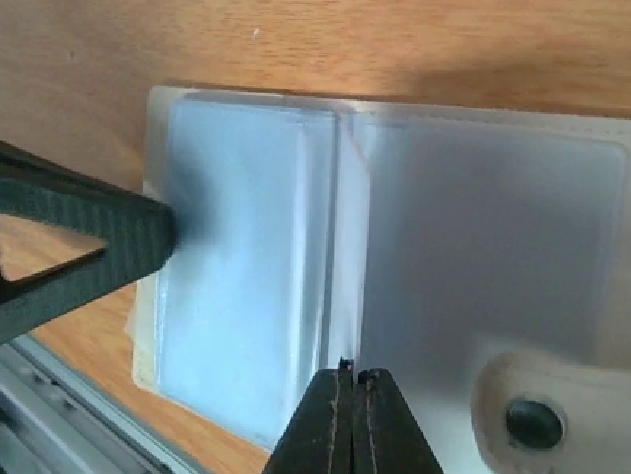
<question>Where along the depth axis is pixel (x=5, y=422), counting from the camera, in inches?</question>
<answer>11.5 in</answer>
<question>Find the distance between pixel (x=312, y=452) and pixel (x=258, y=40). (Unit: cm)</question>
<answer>12.8 cm</answer>
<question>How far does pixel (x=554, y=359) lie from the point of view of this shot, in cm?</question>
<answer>11.1 cm</answer>
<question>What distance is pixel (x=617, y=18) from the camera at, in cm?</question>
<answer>10.5 cm</answer>
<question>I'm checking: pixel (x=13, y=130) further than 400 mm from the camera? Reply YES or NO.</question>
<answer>NO</answer>
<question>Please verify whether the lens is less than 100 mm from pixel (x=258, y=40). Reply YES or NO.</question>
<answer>NO</answer>
